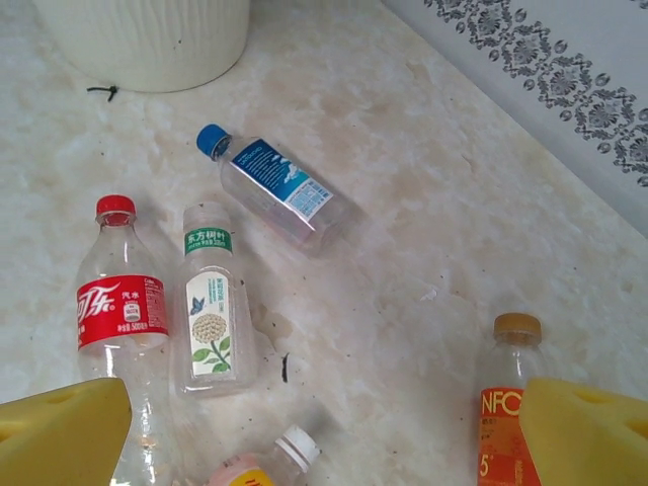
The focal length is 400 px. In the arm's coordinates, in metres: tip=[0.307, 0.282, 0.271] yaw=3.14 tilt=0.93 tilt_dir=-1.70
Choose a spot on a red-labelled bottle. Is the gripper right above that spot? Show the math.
Red-labelled bottle: at (119, 314)
Going straight down, the gripper lands at: (269, 433)
Error right in the image ≈ -0.113 m
Error up in the image ≈ 0.074 m
Image right, in the arm's axes = (cos(yaw), sin(yaw)) = (cos(3.14), sin(3.14)) = (-1.000, 0.002)
Image up, in the arm's axes = (-sin(yaw), cos(yaw)) = (-0.002, -1.000)
Move = error right * image right + error up * image up = -0.113 * (-1.000, 0.002) + 0.074 * (-0.002, -1.000) = (0.113, -0.074) m
New position = tip + move = (0.307, 0.282) + (0.113, -0.074) = (0.420, 0.208) m
Length of the move = sqrt(0.113^2 + (-0.074)^2) = 0.135 m
Lined up (within 0.02 m)? 0.135 >= 0.02, so no
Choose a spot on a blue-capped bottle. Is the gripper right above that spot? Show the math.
Blue-capped bottle: at (275, 184)
Going straight down, the gripper lands at: (269, 433)
Error right in the image ≈ -0.009 m
Error up in the image ≈ 0.200 m
Image right, in the arm's axes = (cos(yaw), sin(yaw)) = (cos(3.14), sin(3.14)) = (-1.000, 0.002)
Image up, in the arm's axes = (-sin(yaw), cos(yaw)) = (-0.002, -1.000)
Move = error right * image right + error up * image up = -0.009 * (-1.000, 0.002) + 0.200 * (-0.002, -1.000) = (0.009, -0.200) m
New position = tip + move = (0.307, 0.282) + (0.009, -0.200) = (0.316, 0.082) m
Length of the move = sqrt(0.009^2 + (-0.200)^2) = 0.200 m
Lined up (within 0.02 m)? 0.200 >= 0.02, so no
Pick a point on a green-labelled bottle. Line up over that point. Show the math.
Green-labelled bottle: at (210, 314)
Going straight down, the gripper lands at: (269, 433)
Error right in the image ≈ -0.051 m
Error up in the image ≈ 0.078 m
Image right, in the arm's axes = (cos(yaw), sin(yaw)) = (cos(3.14), sin(3.14)) = (-1.000, 0.002)
Image up, in the arm's axes = (-sin(yaw), cos(yaw)) = (-0.002, -1.000)
Move = error right * image right + error up * image up = -0.051 * (-1.000, 0.002) + 0.078 * (-0.002, -1.000) = (0.051, -0.078) m
New position = tip + move = (0.307, 0.282) + (0.051, -0.078) = (0.358, 0.204) m
Length of the move = sqrt(0.051^2 + (-0.078)^2) = 0.093 m
Lined up before moving (within 0.02 m)? 0.093 >= 0.02, so no
